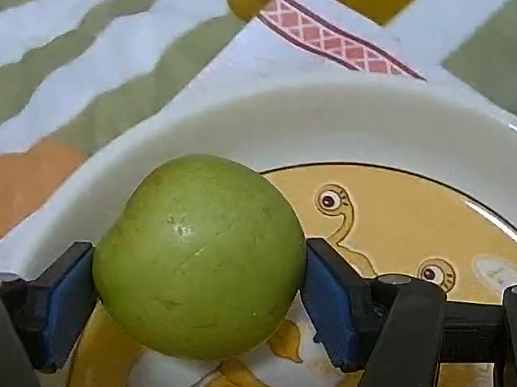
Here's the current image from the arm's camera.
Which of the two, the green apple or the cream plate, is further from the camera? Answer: The cream plate.
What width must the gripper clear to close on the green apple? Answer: 1.7 inches.
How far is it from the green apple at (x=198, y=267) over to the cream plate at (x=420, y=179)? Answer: 4.2 inches.
